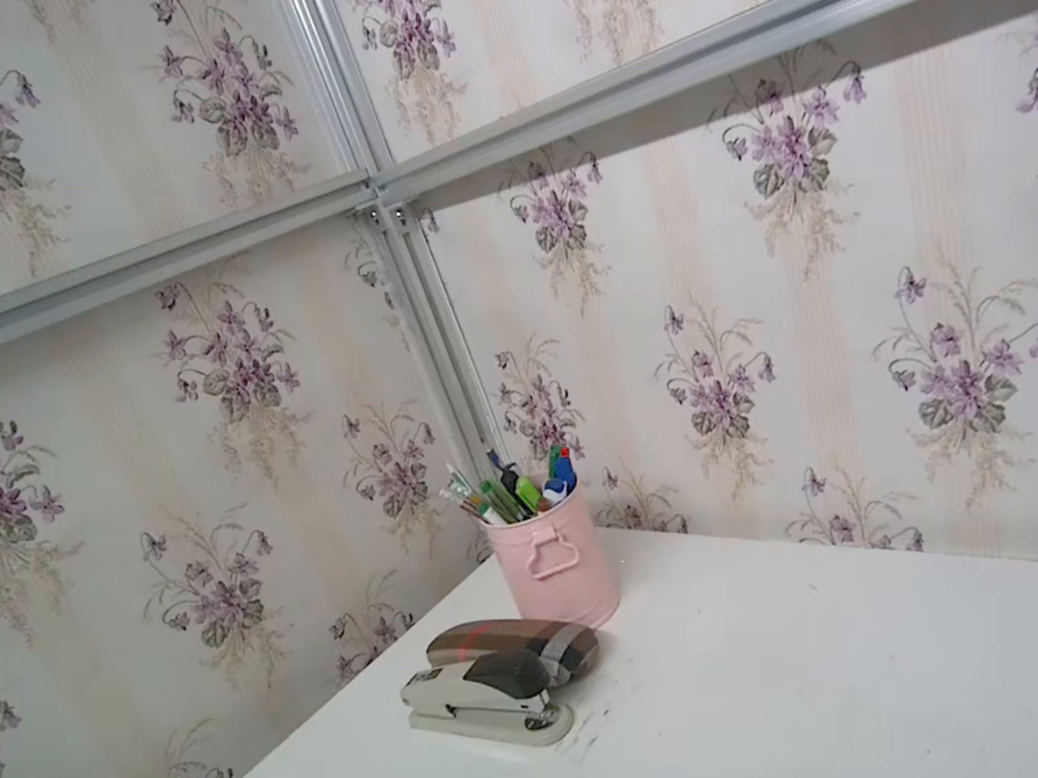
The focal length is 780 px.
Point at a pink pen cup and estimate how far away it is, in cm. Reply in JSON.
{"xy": [557, 569], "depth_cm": 65.3}
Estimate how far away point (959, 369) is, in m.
0.581
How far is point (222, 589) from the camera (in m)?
0.727
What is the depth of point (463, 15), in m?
0.689
